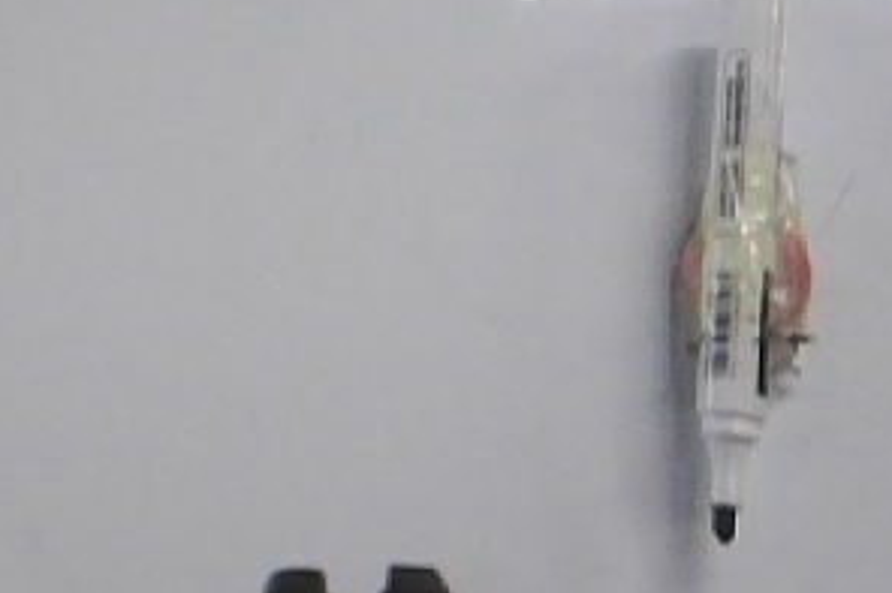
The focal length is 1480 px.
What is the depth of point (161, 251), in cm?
35.4
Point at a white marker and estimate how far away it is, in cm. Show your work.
Position in the image: (751, 290)
Opposite edges: (697, 242), (800, 242)
Size in the image = 800 − 697 = 103 px
Real size ≈ 2.4 cm
Distance from the camera = focal length × real size / size in the image = 1480 × 2.4 / 103 = 34.5 cm
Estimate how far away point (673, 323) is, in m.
0.348
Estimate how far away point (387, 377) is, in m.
0.345
